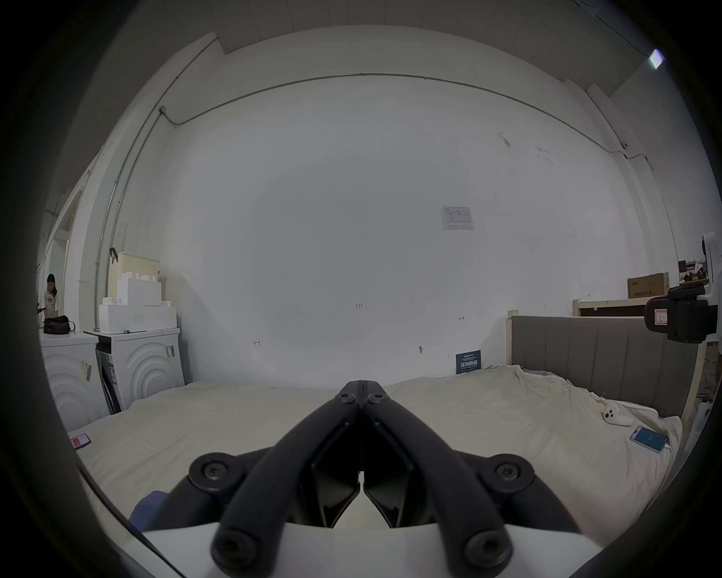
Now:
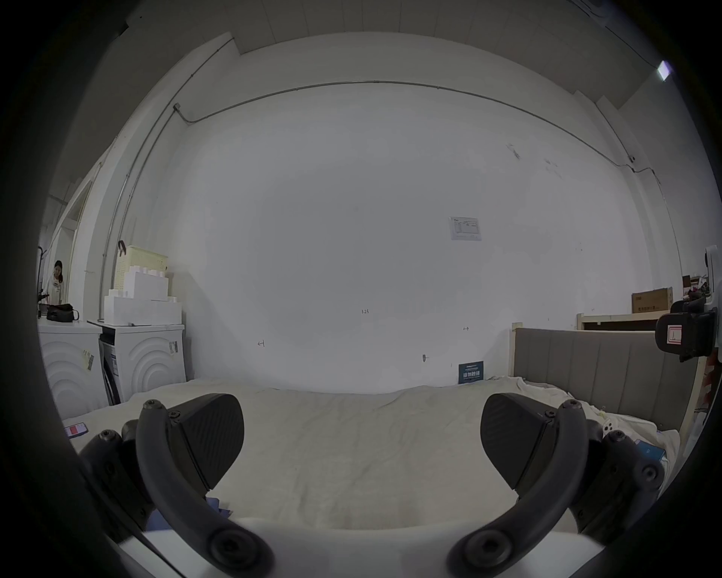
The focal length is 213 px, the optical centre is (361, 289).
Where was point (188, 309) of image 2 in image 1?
[183, 313]
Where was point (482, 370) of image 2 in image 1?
[479, 359]
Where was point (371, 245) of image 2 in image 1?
[362, 238]
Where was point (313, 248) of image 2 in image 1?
[304, 244]
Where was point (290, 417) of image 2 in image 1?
[289, 415]
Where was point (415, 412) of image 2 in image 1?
[414, 404]
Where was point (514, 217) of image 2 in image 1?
[506, 205]
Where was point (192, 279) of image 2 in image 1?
[185, 282]
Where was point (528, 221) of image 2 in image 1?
[520, 209]
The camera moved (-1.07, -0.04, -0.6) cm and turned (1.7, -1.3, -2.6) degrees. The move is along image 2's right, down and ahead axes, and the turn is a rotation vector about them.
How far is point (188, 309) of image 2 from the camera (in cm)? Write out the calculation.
Match in image 1: (183, 313)
Lens distortion: too large to triangulate
Depth by eye ≈ 123.5 cm
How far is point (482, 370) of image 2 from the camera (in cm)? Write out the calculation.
Match in image 1: (479, 359)
Lens distortion: too large to triangulate
Depth by eye ≈ 114.6 cm
